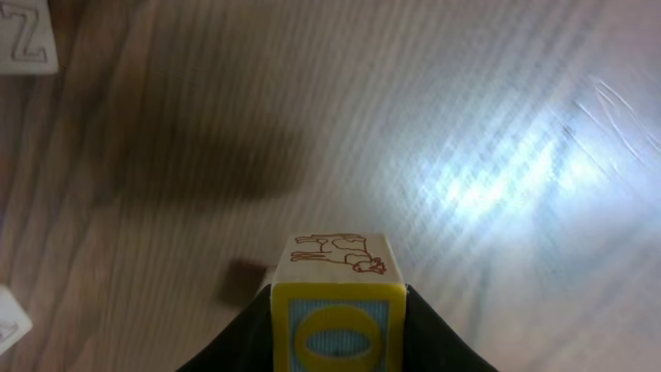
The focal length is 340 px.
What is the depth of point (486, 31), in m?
0.137
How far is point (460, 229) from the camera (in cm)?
16.5
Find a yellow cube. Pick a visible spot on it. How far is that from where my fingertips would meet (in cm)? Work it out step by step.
Where the fingertips would meet: at (329, 305), depth: about 9.5 cm
Yellow cube: at (338, 288), depth: about 7.3 cm
Forward = object depth - fingertip depth = 7.3 - 9.5 = -2.2 cm
Right of the fingertips: about 0.2 cm
Down from the fingertips: about -1.1 cm
Distance = sqrt(forward^2 + right^2 + down^2) = sqrt((-2.2)^2 + 0.2^2 + (-1.1)^2) = 2.5 cm
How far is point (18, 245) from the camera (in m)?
0.164
